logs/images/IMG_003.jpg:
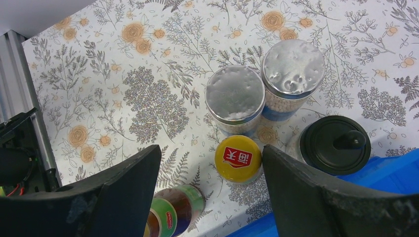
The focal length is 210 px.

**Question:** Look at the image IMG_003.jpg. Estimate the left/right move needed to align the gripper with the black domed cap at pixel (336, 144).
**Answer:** 0.122 m to the right.

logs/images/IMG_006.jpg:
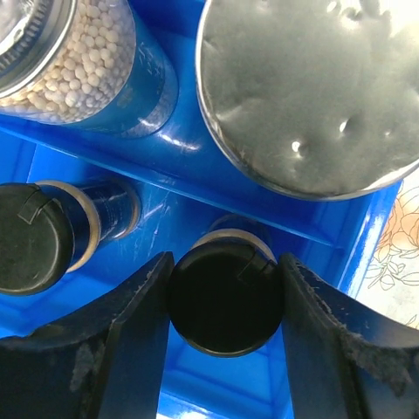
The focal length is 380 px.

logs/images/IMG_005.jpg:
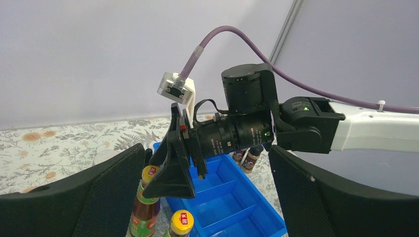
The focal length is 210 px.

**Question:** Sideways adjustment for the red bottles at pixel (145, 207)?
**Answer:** 0.116 m to the left.

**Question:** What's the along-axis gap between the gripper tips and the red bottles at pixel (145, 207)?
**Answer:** 0.045 m.

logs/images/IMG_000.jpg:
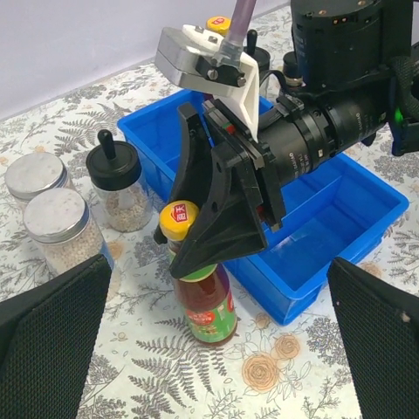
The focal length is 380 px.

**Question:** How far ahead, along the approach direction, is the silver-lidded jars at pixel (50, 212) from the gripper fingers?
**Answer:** 0.137 m.

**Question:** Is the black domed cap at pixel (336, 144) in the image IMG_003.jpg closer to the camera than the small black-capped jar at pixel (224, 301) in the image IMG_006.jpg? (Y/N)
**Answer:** N.

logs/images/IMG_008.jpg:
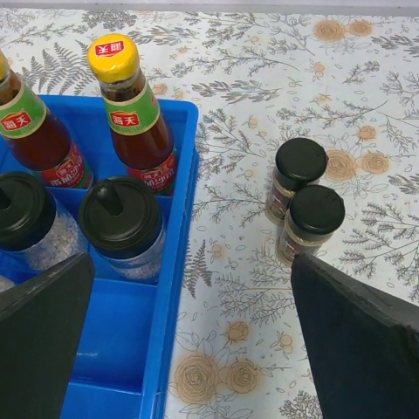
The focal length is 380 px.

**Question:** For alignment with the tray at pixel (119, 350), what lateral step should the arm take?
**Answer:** 0.067 m to the left.

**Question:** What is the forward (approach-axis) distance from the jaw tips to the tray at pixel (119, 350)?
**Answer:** 0.046 m.

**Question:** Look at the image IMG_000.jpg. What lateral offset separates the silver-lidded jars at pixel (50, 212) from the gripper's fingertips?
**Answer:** 0.157 m to the left.

